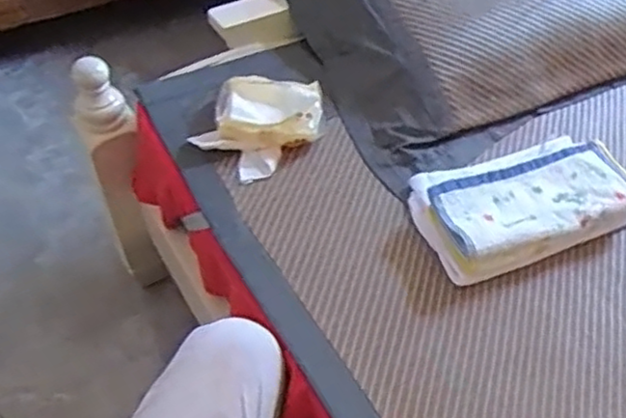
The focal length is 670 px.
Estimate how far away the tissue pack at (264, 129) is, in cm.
83.7
